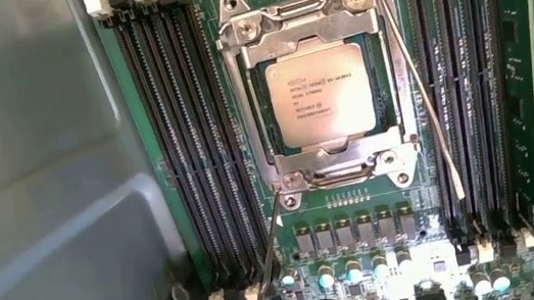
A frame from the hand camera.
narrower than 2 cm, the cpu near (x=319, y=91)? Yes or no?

No

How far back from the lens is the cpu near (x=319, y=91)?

Approximately 174 mm

